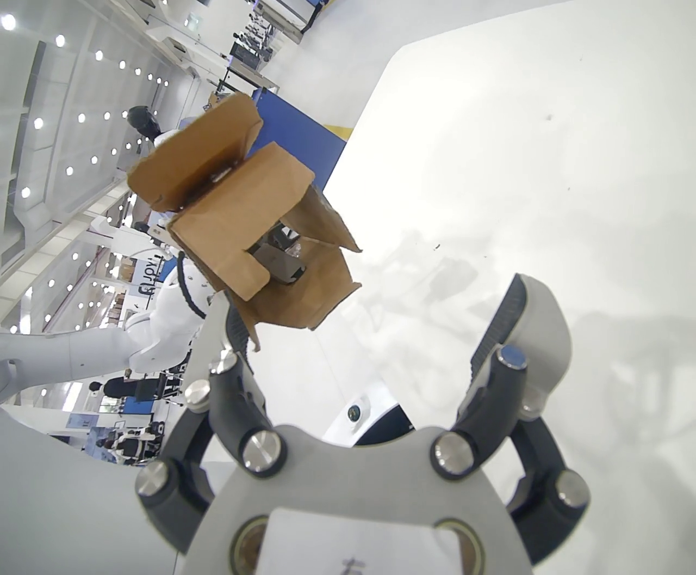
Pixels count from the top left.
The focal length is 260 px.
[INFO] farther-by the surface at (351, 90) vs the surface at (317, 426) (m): 0.8
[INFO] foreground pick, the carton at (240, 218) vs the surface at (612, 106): carton at (240, 218)
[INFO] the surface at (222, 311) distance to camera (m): 0.1
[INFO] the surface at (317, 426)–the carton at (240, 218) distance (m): 1.8
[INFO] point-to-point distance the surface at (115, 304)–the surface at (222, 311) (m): 6.7
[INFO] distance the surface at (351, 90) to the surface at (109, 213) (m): 5.7
